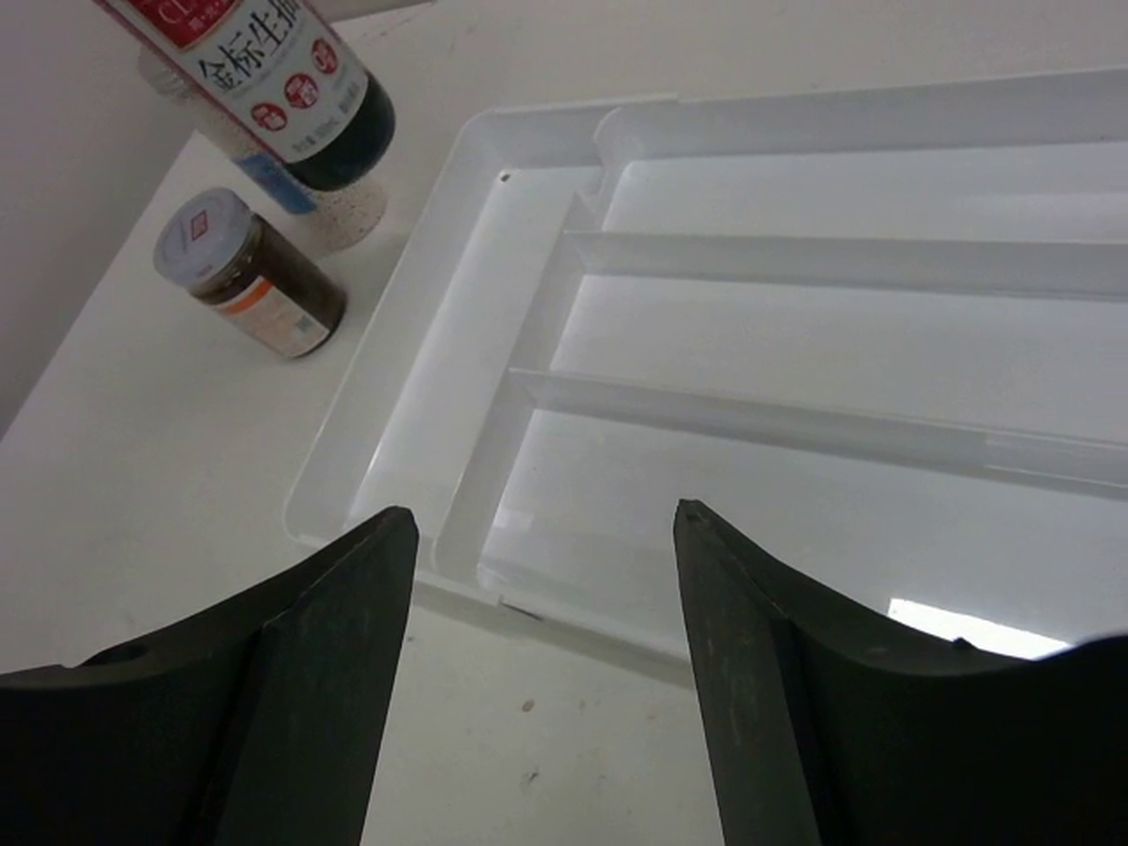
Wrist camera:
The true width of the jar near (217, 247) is 6 centimetres.
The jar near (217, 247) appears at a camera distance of 37 centimetres.
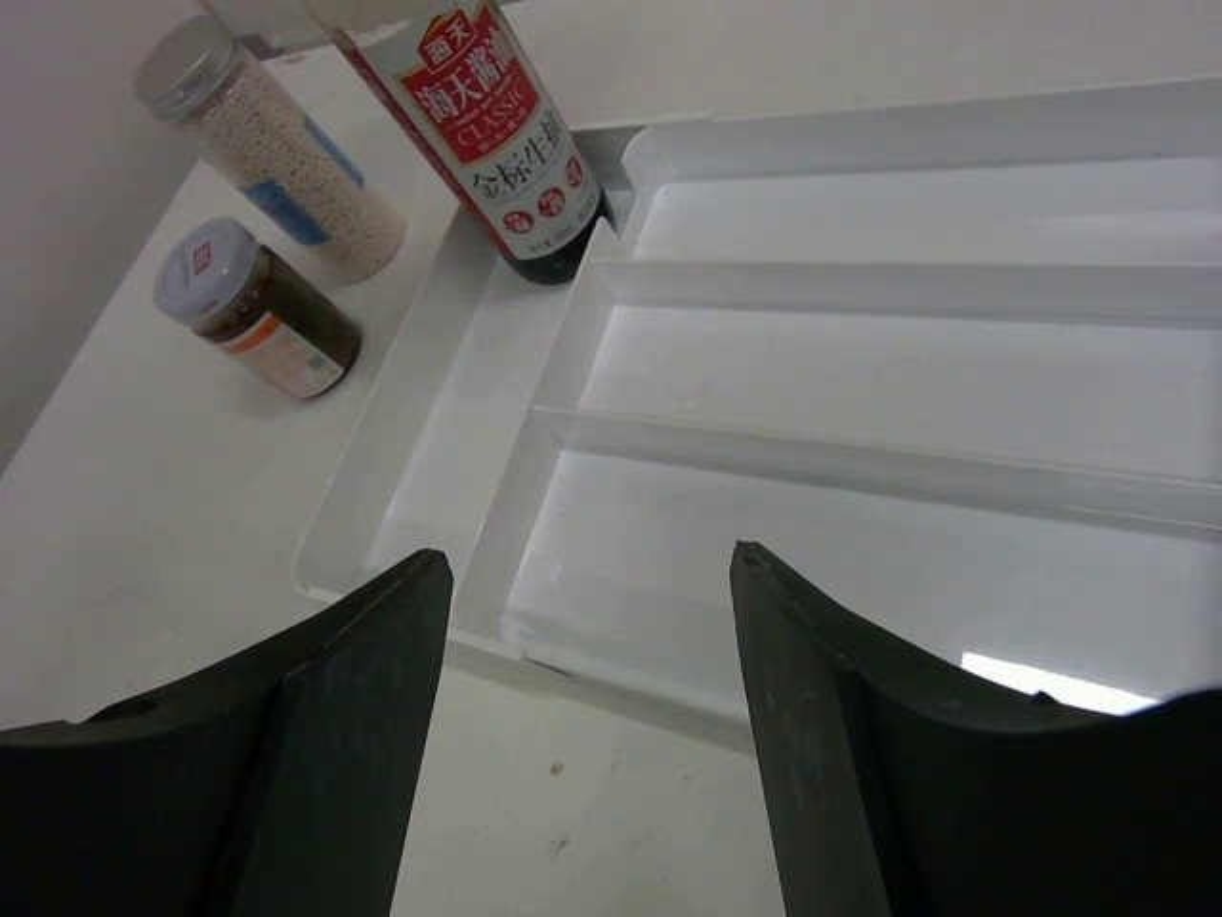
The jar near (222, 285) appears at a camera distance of 37 centimetres.
